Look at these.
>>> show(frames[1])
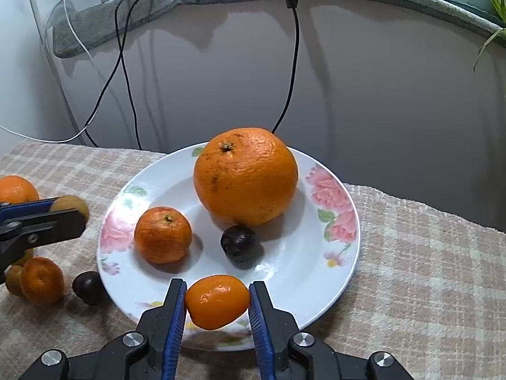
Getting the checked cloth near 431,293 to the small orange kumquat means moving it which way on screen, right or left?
left
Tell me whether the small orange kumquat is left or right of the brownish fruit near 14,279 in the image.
right
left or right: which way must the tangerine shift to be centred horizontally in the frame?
right
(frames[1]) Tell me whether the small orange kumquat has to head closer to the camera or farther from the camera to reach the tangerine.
farther
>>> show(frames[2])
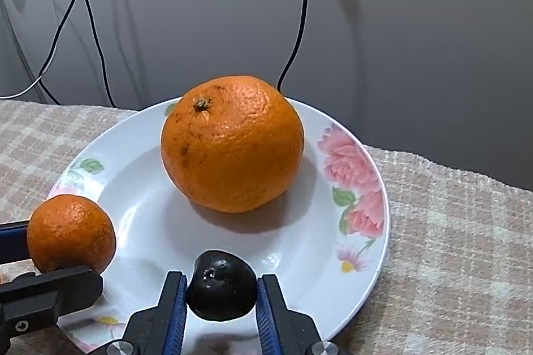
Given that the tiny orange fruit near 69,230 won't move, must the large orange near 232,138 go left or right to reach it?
left
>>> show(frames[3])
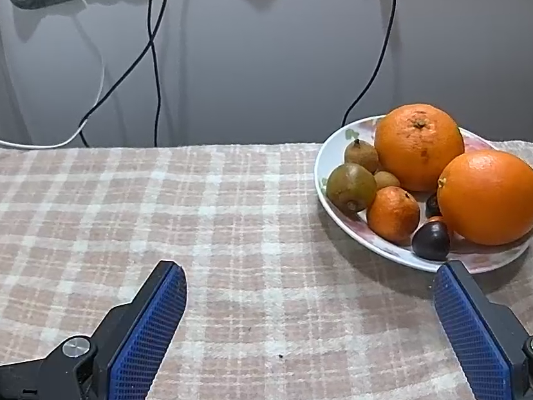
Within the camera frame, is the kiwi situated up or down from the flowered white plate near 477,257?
up
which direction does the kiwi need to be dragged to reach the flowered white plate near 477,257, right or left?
right
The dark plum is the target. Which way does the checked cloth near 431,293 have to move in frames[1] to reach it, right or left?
left
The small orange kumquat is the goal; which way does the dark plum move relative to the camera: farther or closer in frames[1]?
closer
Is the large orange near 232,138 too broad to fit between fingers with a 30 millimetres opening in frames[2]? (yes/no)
yes
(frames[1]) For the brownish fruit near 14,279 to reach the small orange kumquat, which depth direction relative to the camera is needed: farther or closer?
closer
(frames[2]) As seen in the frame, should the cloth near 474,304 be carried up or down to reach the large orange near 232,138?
up
